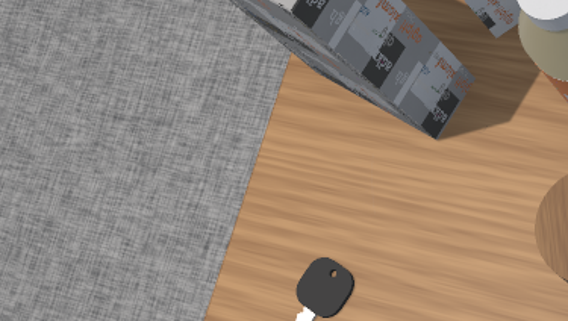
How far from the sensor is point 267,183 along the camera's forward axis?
795 millimetres

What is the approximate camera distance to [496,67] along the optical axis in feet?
2.482

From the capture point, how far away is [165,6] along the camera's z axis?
67.85 inches

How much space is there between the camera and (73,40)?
69.57 inches

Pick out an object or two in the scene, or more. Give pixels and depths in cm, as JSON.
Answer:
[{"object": "key", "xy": [320, 294], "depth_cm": 75.9}]
